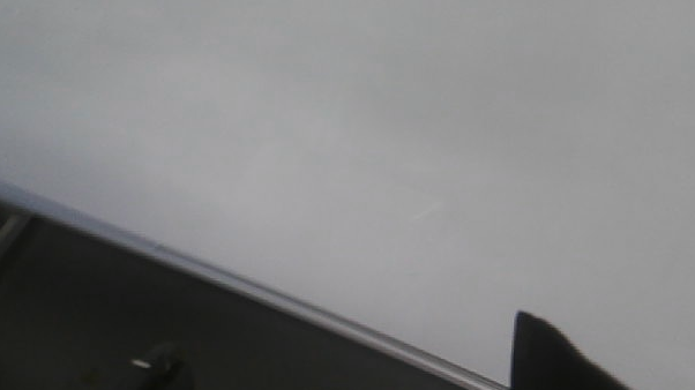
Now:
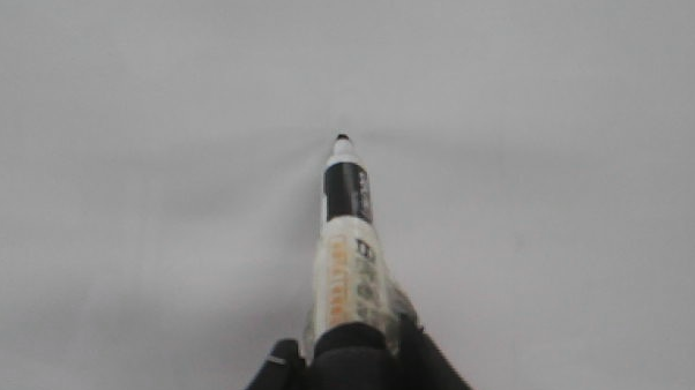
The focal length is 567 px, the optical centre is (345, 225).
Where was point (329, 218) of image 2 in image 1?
out of view
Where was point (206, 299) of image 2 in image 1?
[516, 34]
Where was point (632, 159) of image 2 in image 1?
out of view
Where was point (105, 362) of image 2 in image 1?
[414, 68]
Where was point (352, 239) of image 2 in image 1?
out of view
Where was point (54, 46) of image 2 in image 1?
out of view
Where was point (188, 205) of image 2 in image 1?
out of view
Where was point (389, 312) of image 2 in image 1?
out of view
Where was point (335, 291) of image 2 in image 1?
out of view
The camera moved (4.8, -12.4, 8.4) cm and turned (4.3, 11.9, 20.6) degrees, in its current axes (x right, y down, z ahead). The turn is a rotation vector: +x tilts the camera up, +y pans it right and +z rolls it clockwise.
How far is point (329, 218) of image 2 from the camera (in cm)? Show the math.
Same point in image 1: out of view, so can't triangulate
Depth ≈ 14.4 cm
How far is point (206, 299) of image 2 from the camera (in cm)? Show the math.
Same point in image 1: (516, 34)
Lens distortion: small
Corrected for the turn = (516, 34) rotated by (-4.3, -11.9, -20.6) degrees = (328, 59)
Disparity in y = 59 - 299 = -240 px
Pixels from centre = 59 - 225 = -166 px
Depth = (focal length · move down - pixels from centre · move ahead) / disparity = (567 · (-12.4) - (-166) · 8.4) / (-240) = (-7030.8 - (-1394.4)) / (-240) = -5636.4 / (-240) = 23.5 cm
